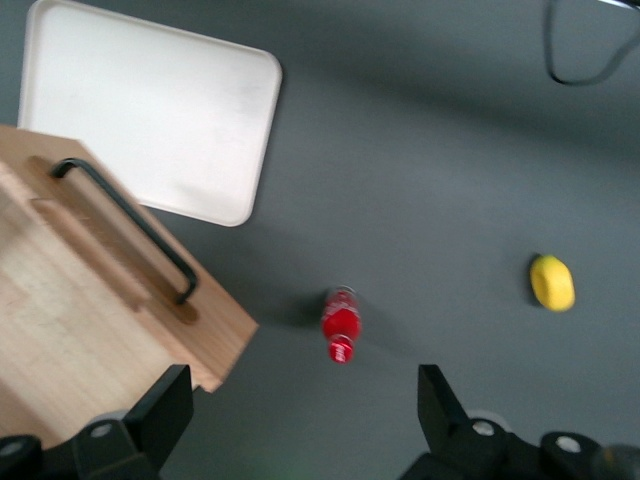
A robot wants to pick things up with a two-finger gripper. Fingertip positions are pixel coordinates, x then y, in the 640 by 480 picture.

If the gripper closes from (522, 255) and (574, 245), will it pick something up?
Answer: No

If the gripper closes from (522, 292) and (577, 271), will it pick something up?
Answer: Yes

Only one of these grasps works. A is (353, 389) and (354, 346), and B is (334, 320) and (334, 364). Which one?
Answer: B

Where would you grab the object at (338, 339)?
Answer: [[320, 342], [360, 342]]

